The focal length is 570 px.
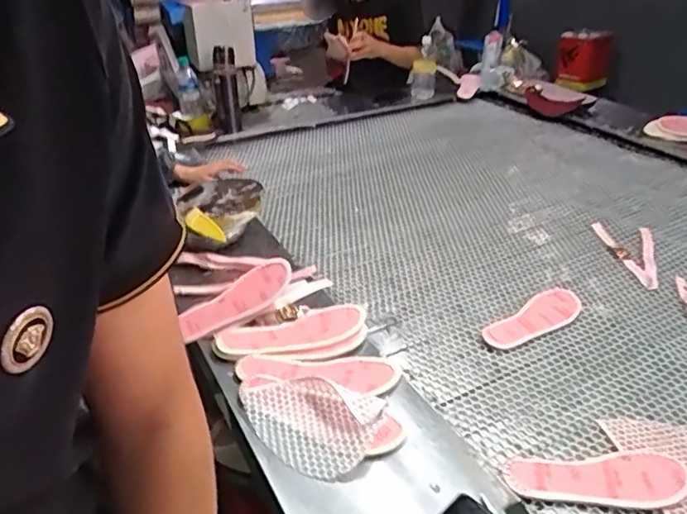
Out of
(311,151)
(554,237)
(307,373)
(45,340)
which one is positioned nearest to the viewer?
(45,340)

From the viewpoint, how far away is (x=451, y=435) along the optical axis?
0.752 metres

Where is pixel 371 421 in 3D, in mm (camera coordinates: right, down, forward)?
(37, 217, 747)

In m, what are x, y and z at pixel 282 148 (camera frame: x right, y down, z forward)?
(-0.194, -0.347, 1.801)

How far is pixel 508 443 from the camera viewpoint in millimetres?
781

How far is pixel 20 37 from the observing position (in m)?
0.212

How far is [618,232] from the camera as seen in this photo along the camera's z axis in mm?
1244

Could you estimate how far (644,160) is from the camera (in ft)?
5.162

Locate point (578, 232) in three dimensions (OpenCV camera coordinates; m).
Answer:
(0.527, -0.055, 1.265)

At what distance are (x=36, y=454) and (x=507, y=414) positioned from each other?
0.693 m

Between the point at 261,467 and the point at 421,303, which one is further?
the point at 421,303

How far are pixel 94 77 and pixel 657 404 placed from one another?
0.883 m

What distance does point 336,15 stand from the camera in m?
2.138

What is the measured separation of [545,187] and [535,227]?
21.8 cm

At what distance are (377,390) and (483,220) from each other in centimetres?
69.8

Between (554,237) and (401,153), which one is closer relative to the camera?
(554,237)

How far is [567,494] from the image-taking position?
27.53 inches

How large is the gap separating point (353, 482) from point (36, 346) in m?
0.536

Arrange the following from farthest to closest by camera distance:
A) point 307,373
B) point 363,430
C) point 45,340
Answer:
point 307,373
point 363,430
point 45,340

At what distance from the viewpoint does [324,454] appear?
2.391 ft

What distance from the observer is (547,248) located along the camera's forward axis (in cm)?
124.0

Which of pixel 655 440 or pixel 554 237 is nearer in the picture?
pixel 655 440

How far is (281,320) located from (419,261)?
1.213 ft
